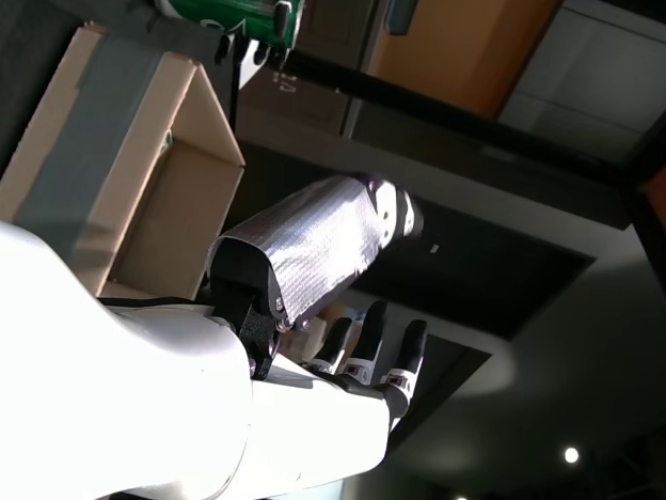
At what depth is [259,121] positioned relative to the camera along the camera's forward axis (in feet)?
7.443

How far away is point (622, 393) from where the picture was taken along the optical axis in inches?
128.45

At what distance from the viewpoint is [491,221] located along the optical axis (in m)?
2.370

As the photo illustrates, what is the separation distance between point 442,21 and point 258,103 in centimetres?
104.6

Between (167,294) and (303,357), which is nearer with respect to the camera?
(167,294)

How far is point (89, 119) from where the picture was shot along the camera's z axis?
0.298 metres

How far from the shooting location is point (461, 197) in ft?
7.598

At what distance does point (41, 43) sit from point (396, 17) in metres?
1.866

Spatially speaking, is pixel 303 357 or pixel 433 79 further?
pixel 303 357

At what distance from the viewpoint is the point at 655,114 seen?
2146 mm

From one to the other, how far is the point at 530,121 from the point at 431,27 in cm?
74.5

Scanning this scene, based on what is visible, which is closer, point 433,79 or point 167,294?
point 167,294

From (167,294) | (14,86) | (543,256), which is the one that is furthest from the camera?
(543,256)

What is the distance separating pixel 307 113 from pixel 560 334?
2.320 meters

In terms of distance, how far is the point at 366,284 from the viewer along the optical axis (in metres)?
3.097

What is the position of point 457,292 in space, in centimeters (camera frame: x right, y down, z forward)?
(88.6, 30.2, 296.8)

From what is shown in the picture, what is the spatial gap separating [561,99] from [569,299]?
127.5cm

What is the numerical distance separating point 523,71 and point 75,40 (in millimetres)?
2313

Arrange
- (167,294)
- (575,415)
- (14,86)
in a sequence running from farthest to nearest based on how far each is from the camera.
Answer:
(575,415)
(167,294)
(14,86)

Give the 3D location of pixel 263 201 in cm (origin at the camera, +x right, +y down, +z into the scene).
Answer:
(-44.3, -30.7, 266.9)

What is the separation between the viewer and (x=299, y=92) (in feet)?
6.921

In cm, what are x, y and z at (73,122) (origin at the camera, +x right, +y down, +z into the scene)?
(-18.3, -9.0, 29.6)

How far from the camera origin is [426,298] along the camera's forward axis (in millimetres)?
3074
